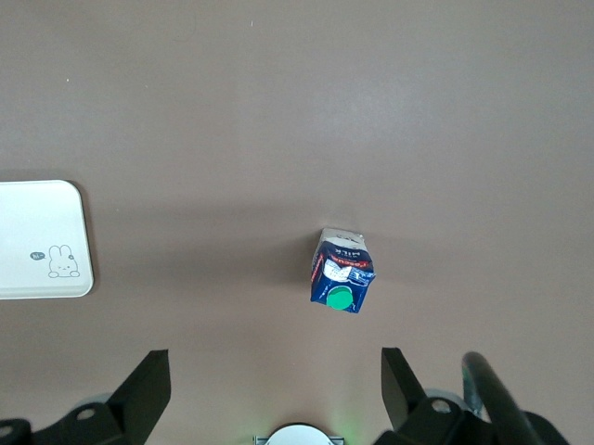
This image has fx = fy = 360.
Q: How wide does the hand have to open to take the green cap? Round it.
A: roughly 3 centimeters
